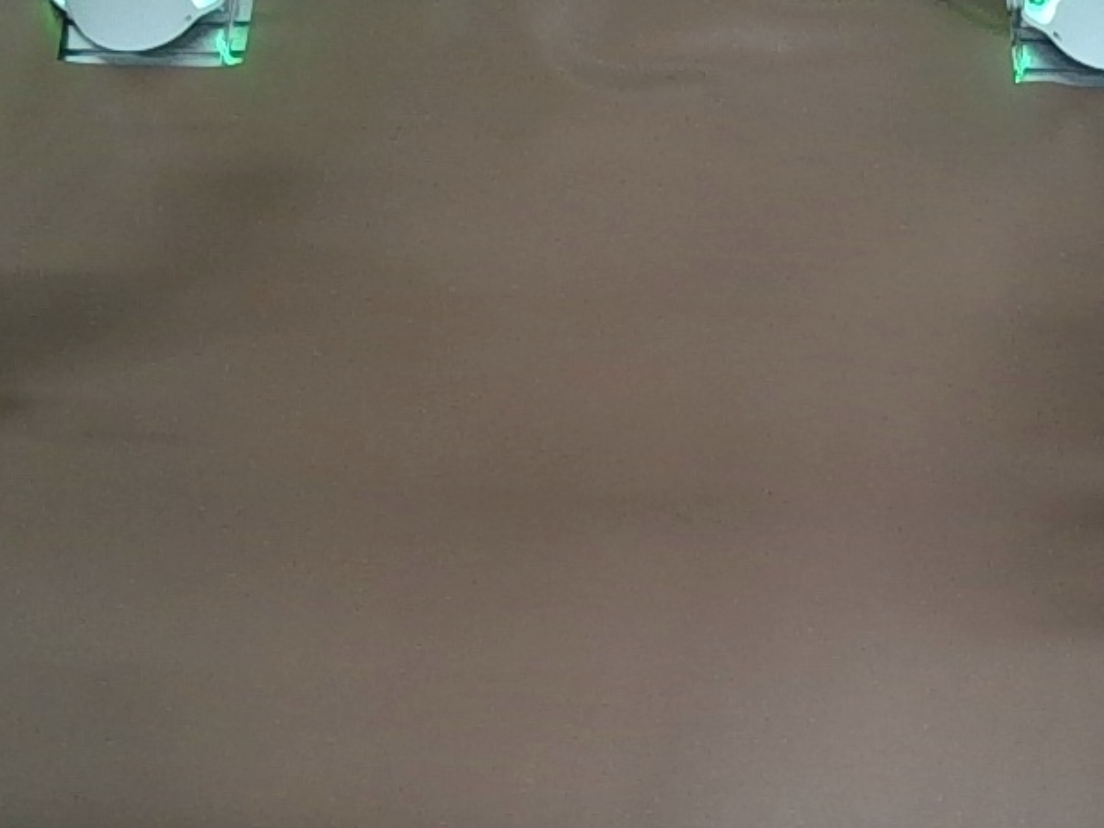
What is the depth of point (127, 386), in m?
1.135
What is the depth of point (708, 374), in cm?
113.8
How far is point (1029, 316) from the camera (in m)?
1.154
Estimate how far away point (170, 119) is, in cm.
122.9
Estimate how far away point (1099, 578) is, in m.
1.071
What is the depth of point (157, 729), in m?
1.028
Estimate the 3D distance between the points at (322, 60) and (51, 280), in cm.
36.1
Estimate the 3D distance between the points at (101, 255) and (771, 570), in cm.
73.3
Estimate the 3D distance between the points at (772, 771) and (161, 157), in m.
0.863
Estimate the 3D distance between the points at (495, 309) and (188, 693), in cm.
45.7
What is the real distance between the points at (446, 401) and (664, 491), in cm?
22.7
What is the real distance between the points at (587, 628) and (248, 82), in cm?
68.0
